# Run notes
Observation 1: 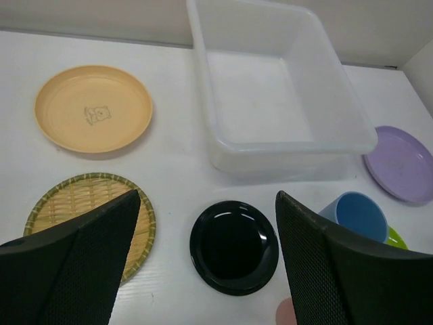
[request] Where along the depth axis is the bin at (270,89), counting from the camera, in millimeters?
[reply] 640 millimeters
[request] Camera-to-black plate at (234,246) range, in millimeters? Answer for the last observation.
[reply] 435 millimeters
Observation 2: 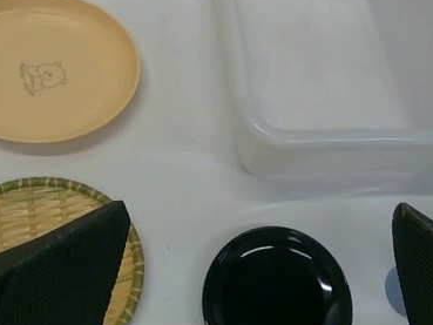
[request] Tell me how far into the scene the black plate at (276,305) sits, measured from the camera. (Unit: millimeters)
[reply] 441 millimeters
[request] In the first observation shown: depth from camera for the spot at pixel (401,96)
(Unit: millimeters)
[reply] 767 millimeters
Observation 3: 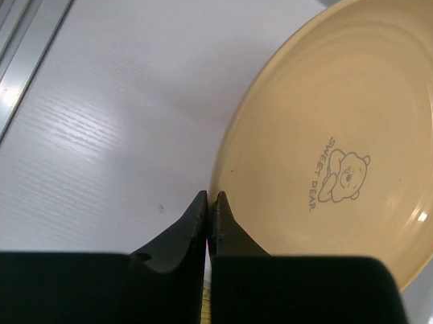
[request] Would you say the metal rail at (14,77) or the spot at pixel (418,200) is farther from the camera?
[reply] The metal rail at (14,77)
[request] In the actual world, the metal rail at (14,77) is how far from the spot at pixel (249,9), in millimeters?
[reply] 238 millimeters
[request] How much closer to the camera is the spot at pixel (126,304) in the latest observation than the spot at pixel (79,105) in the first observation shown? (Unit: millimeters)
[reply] 457 millimeters
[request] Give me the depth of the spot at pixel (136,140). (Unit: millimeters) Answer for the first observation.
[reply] 490 millimeters
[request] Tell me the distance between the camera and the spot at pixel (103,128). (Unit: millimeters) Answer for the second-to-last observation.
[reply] 506 millimeters
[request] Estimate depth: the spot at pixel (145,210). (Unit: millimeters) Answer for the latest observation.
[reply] 323 millimeters
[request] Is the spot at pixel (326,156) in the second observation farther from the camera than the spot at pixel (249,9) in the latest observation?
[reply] Yes
